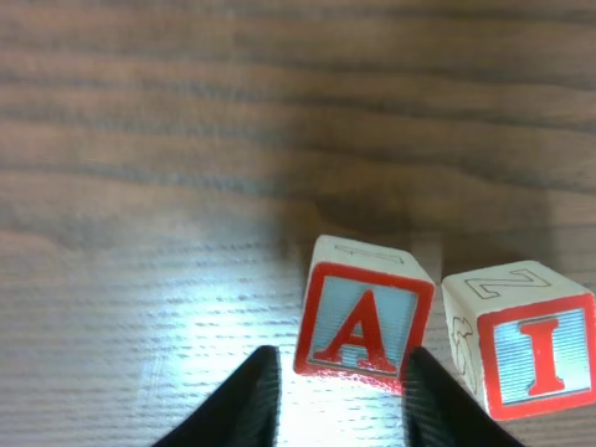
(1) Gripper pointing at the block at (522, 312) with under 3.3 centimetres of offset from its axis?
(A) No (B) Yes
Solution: A
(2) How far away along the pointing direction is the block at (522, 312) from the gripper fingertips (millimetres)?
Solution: 6 millimetres
